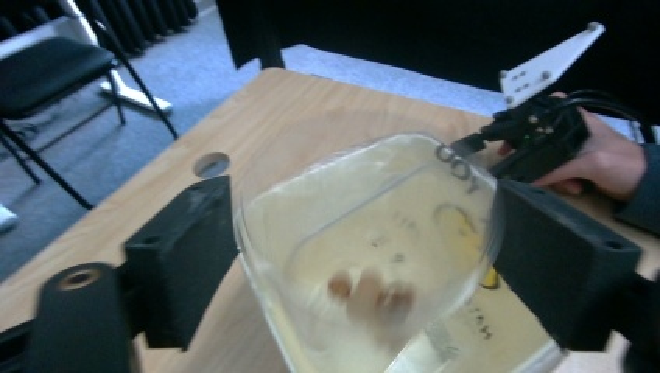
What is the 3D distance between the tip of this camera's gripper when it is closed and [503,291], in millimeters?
255

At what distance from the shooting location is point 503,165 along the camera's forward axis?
13.30 inches

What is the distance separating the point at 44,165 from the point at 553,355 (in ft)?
4.536

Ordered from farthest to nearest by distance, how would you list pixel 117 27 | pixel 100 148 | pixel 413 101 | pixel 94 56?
pixel 117 27, pixel 100 148, pixel 94 56, pixel 413 101

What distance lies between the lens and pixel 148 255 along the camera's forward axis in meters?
0.065

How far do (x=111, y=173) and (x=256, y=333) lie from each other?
138.1cm

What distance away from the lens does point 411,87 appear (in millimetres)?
1678

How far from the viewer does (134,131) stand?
5.136 ft

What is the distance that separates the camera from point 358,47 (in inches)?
52.30

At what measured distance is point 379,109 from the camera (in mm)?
513

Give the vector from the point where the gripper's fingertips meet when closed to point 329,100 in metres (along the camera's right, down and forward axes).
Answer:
(-0.011, -0.146, 0.427)

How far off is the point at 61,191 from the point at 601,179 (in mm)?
1687

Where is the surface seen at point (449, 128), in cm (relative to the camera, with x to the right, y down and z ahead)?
(16.7, -8.3, 47.4)

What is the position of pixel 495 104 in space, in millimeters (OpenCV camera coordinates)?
(757, -376, 1539)

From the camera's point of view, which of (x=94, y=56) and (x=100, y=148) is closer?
(x=94, y=56)

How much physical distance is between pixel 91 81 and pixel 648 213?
4.600ft

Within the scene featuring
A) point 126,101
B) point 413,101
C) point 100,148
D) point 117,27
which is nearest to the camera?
point 413,101

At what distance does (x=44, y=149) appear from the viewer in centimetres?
151.6

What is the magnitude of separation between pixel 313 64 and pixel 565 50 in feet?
5.643

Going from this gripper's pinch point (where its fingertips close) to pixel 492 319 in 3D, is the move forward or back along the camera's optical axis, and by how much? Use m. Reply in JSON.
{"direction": "forward", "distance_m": 0.175}

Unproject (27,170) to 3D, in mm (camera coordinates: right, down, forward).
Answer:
(-1175, -65, 1299)

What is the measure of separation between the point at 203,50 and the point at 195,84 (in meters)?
0.398

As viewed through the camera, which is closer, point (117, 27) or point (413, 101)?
point (413, 101)

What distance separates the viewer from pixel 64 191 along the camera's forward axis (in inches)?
52.91

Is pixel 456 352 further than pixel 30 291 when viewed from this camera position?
No

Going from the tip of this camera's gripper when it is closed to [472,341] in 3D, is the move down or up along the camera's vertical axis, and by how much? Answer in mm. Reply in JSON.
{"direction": "down", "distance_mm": 121}

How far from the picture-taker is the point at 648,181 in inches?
12.69
